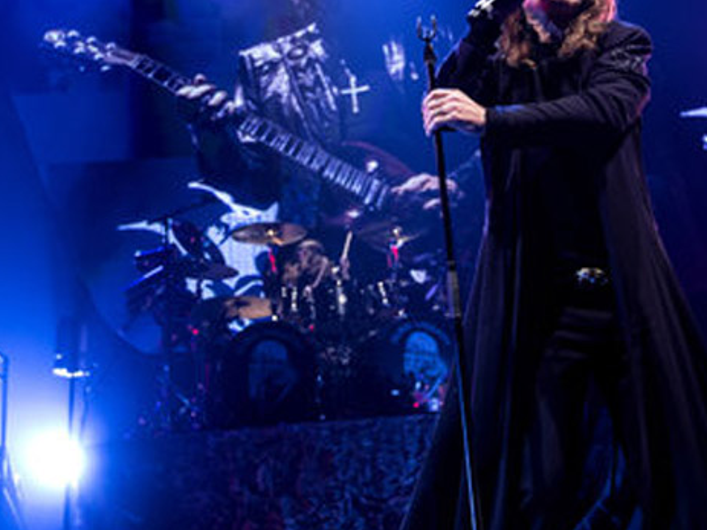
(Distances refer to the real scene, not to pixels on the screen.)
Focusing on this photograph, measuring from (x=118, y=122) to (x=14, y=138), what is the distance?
929mm

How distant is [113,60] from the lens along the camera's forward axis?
7.81 metres

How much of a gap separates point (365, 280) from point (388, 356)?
1.01 metres

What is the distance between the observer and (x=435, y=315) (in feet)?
19.1

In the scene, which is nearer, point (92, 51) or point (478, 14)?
point (478, 14)

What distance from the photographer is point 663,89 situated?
745 cm

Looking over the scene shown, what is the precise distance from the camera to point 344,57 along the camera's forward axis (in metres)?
7.90

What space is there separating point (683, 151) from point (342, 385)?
13.7ft

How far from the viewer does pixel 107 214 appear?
7789 mm

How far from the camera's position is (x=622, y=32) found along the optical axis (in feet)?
5.96

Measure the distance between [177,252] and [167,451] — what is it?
1701 millimetres

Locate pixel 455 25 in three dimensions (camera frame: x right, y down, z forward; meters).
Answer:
(1.08, -2.48, 8.08)

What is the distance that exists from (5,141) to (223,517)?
4.81 metres

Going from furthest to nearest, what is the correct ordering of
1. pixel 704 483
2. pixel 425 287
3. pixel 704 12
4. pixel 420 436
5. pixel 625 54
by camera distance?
pixel 704 12, pixel 425 287, pixel 420 436, pixel 625 54, pixel 704 483

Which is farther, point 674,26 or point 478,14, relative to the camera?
point 674,26

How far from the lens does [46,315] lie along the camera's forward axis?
7433 millimetres

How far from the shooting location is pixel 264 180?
747 cm

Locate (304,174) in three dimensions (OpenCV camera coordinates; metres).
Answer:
(-0.42, -0.83, 7.35)

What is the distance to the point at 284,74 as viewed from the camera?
7789mm

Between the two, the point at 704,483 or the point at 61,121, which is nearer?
the point at 704,483

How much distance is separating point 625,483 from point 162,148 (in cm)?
687

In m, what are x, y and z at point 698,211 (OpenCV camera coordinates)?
(3.27, -0.51, 6.99)

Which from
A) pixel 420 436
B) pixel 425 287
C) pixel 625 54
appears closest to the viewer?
pixel 625 54
